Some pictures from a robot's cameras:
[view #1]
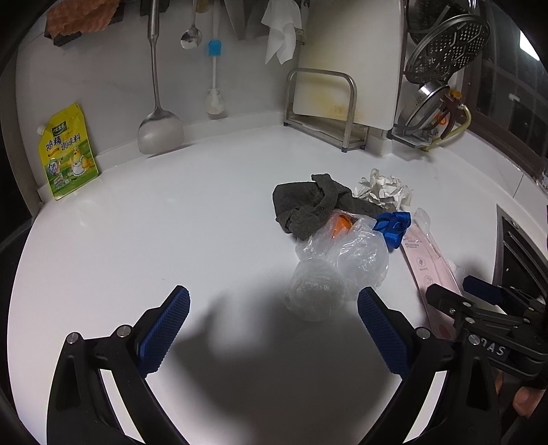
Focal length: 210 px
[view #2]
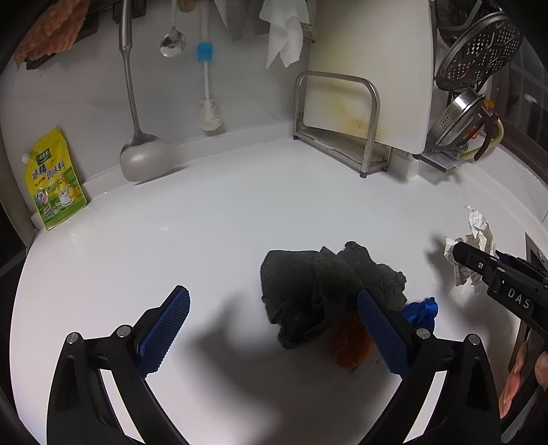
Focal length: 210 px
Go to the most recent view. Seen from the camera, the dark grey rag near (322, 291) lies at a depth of 12.8 cm.
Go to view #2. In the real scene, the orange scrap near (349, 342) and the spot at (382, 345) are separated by 5.6 cm, point to point.
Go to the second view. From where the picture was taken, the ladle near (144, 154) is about 28.0 cm away.
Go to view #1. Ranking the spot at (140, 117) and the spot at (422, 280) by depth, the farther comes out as the spot at (140, 117).
